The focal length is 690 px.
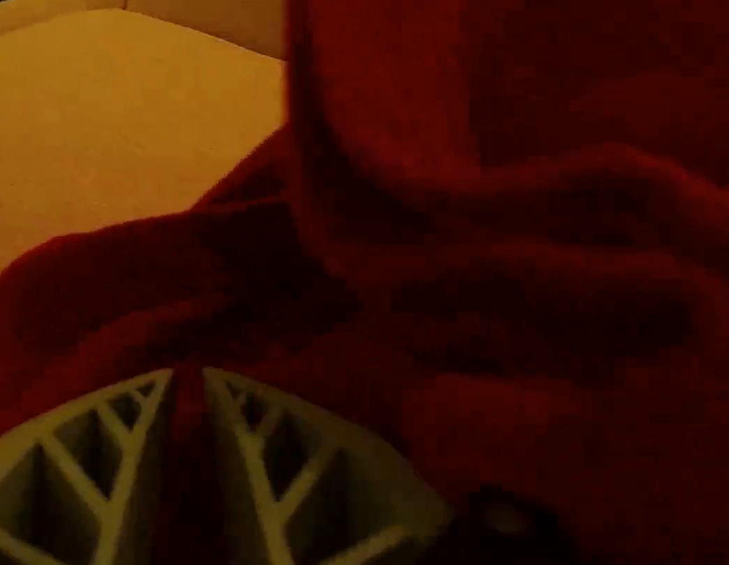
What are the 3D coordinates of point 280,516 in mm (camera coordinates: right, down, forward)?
(-10, 29, 84)

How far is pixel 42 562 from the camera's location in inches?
2.78

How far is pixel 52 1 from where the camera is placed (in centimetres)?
66.0

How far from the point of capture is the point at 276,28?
0.563 m

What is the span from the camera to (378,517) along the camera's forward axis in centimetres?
9.1

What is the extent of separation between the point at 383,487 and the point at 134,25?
0.558 m

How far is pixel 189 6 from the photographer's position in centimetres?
60.8

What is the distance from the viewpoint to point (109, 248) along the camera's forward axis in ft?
0.515

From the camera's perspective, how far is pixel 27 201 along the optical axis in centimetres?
32.9

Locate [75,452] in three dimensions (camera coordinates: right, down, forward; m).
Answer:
(-0.041, 0.026, 0.095)

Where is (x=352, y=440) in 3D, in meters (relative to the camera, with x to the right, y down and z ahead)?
(-0.001, 0.022, 0.100)

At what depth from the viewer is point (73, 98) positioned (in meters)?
0.426

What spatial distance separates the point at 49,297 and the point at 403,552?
0.113 m

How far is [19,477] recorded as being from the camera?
3.31 inches
